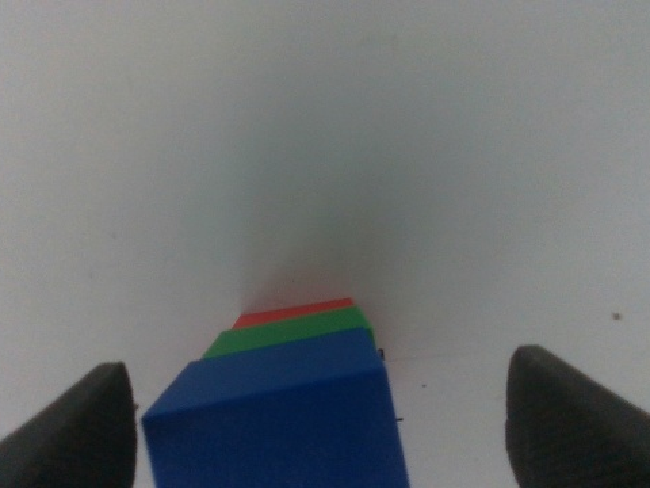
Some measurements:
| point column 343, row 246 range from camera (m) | 0.257 |
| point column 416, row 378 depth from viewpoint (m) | 0.258 |
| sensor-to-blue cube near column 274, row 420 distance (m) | 0.161 |
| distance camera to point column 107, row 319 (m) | 0.250 |
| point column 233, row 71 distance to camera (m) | 0.255 |
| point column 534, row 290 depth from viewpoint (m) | 0.260 |
